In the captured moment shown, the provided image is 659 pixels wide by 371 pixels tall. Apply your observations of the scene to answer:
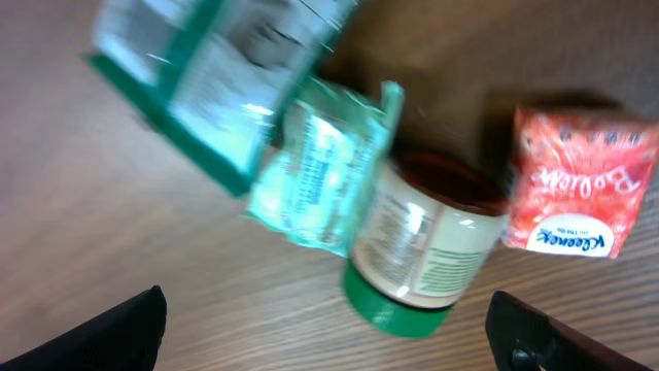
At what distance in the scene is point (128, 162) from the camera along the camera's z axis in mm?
264

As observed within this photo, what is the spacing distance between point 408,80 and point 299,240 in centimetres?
11.8

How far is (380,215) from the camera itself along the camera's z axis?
162 mm

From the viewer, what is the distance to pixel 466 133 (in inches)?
7.46

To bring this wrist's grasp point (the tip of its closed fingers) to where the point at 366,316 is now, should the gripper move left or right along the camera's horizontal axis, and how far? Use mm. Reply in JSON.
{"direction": "right", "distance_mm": 21}

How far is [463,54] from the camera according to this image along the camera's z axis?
0.573 feet

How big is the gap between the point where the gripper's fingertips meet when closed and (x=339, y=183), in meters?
0.089

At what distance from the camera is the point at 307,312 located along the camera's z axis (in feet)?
0.905

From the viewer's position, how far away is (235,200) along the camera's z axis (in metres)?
0.250

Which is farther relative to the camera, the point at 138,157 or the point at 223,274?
the point at 223,274

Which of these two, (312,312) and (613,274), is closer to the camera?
(613,274)

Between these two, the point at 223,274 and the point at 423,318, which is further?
the point at 223,274

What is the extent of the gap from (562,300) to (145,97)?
297 millimetres

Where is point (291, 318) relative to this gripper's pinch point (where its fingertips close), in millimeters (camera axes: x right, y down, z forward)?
(-29, 79, 188)

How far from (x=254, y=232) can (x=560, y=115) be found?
0.675 feet

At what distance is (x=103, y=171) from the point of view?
27.5cm

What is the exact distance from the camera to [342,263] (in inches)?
9.72

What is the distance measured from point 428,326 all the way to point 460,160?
0.309 ft

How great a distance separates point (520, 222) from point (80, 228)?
0.360 metres

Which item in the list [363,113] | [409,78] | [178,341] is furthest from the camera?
[178,341]

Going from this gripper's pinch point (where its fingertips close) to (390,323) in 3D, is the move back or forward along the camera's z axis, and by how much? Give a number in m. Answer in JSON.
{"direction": "forward", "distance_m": 0.074}

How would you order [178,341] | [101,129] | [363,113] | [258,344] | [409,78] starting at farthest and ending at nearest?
[178,341] > [258,344] > [101,129] > [409,78] > [363,113]

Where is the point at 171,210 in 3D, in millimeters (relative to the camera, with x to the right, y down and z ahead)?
(-126, 21, 272)

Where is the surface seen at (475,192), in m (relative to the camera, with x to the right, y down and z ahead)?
(0.073, 0.004, 0.163)

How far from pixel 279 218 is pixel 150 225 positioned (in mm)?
143

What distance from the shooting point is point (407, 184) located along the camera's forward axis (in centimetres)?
15.1

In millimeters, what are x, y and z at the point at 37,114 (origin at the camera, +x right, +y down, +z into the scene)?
(-236, -57, 270)
